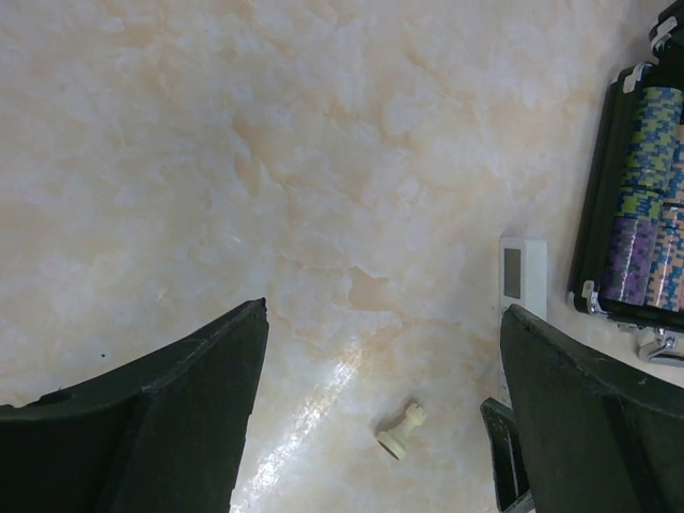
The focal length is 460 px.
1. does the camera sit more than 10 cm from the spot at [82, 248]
yes
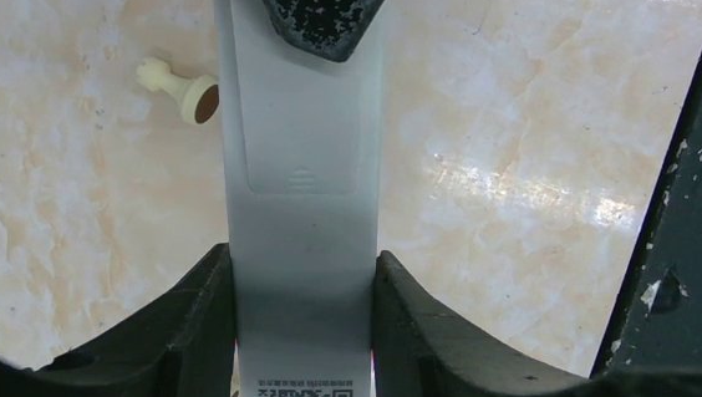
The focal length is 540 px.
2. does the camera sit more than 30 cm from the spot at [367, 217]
no
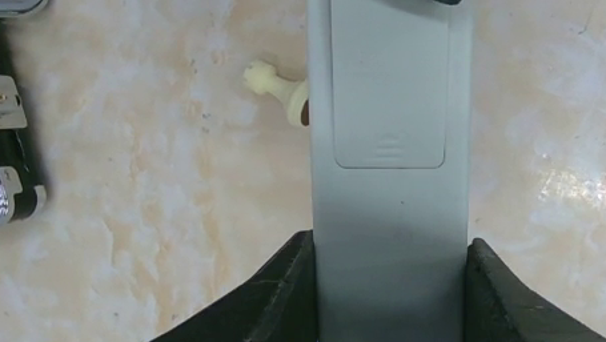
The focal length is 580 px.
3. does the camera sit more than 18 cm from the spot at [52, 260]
yes
